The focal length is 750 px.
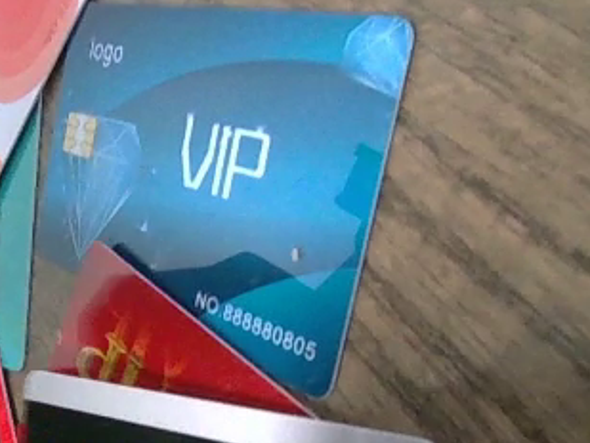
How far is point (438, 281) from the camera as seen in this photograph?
0.095m

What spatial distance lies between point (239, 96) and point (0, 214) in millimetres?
81

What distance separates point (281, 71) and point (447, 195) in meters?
0.035

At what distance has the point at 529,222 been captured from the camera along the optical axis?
0.288ft

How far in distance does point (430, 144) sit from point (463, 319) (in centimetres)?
2.3

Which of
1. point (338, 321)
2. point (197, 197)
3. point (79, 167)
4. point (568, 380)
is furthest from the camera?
point (79, 167)

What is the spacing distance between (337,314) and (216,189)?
0.032 metres

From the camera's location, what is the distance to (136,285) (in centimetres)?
13.4

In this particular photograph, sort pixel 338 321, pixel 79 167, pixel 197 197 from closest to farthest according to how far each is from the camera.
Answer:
pixel 338 321, pixel 197 197, pixel 79 167

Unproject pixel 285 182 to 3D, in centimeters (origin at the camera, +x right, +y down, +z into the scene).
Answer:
(-0.1, -0.6, 11.3)

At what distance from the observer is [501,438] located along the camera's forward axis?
88 mm

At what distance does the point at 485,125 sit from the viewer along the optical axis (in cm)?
9.2

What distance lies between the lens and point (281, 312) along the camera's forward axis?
0.112 meters

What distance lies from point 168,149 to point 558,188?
7.0 cm

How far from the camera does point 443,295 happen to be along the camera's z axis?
0.310ft

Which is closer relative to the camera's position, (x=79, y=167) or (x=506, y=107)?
(x=506, y=107)

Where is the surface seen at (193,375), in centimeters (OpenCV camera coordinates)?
(-1.7, 2.5, 12.1)

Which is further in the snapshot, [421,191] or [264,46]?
[264,46]

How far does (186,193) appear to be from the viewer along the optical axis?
128 millimetres

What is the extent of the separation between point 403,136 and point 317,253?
0.068ft

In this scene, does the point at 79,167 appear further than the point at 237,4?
Yes

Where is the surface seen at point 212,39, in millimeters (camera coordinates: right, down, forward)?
(-14, -31, 126)

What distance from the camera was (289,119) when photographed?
11.3cm
